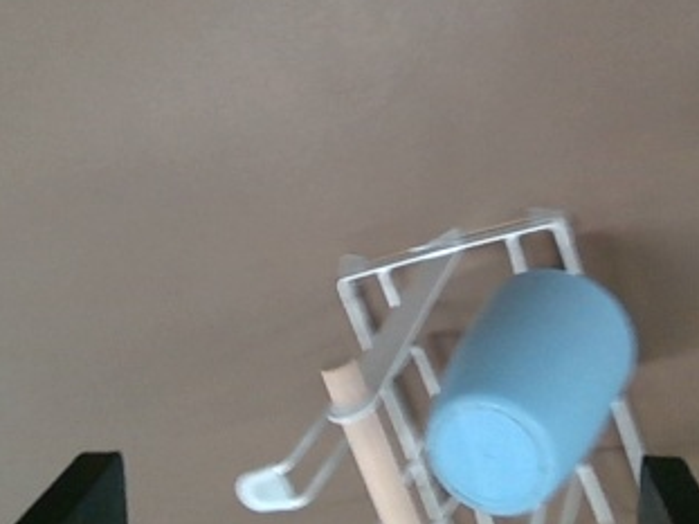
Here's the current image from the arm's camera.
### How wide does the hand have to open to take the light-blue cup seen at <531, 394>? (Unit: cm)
6.9cm.

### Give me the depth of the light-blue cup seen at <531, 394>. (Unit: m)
0.335m.

